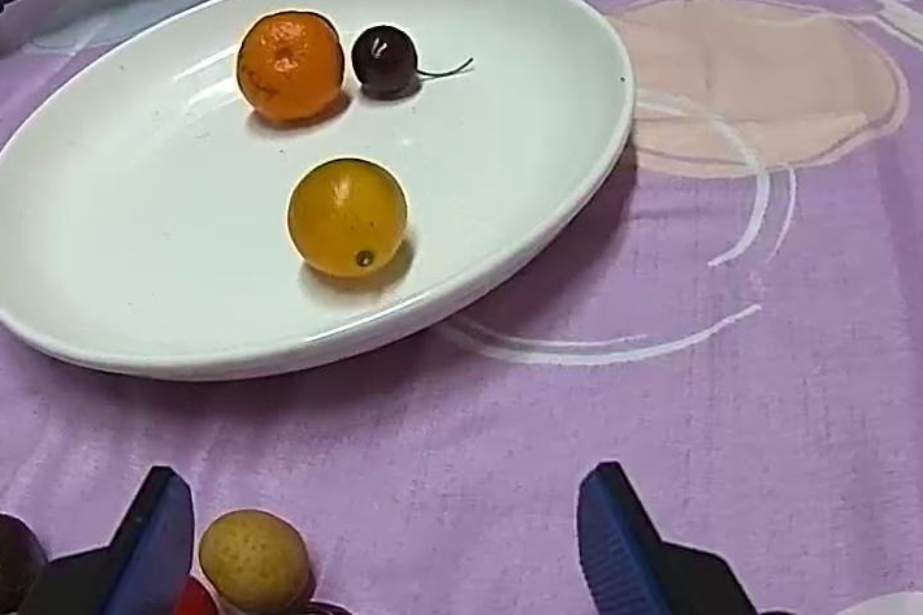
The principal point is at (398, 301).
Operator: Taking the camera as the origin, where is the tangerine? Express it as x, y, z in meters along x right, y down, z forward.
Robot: (-0.041, -0.085, 0.309)
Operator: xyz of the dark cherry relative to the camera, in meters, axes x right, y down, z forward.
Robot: (-0.002, -0.088, 0.318)
